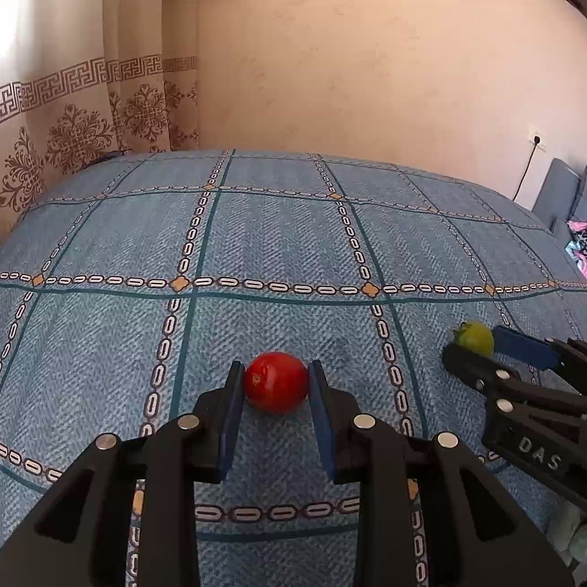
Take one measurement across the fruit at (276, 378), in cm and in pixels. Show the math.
True size ≈ 2.7 cm
Opposite edges: (276, 351), (276, 413)
Size in pixels = 413 − 351 = 62 px
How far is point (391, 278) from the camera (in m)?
0.19
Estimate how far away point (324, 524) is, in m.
0.09
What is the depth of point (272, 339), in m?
0.15
